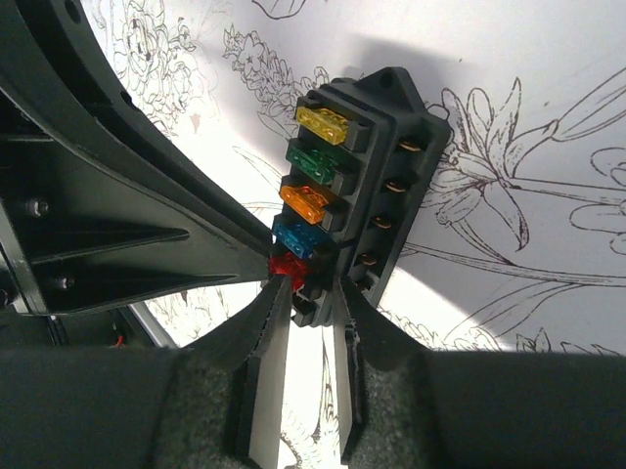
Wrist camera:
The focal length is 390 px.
[request] How much distance separates the camera from the point at (87, 118)? (Unit: cm) Digits only.
[reply] 11.5
[request] How far does the point at (424, 108) lie from the point of view of this shot? (Unit: cm) Digits only.
[reply] 12.9
[request] which of the point at (357, 128) and the point at (100, 331) does the camera see from farther away
[reply] point at (100, 331)
[request] When you look at this photo, can you tell me which of the two, the point at (323, 338) or the point at (416, 226), is positioned farther away from the camera that took it?
[reply] point at (323, 338)
[request] From where this photo was taken, how far away is the point at (562, 180)? (Unit: cm) Digits only.
[reply] 10.8
[request] Taking depth into account, what's the distance between the point at (562, 180) and the point at (416, 226)? (Unit: cm) Digits only.
[reply] 5.2
